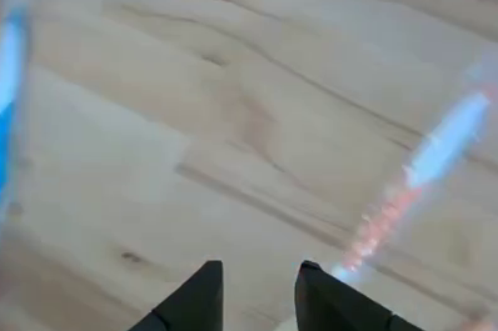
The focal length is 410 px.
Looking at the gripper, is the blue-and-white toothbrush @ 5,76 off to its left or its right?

Left.

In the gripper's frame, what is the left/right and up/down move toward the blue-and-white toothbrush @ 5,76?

Left 14.0 centimetres and up 4.5 centimetres.

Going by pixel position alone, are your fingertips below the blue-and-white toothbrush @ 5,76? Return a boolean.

True.

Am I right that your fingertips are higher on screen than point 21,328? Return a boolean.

True.

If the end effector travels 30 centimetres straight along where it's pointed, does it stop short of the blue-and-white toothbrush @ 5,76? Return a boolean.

False

